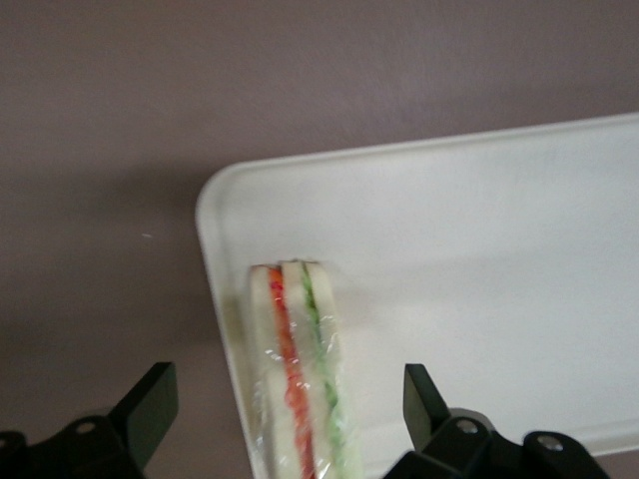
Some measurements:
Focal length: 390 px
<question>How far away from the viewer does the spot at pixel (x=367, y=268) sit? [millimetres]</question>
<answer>263 mm.</answer>
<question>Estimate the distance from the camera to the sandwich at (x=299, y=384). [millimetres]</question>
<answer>214 mm.</answer>
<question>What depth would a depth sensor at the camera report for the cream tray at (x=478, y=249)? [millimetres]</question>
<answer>267 mm.</answer>
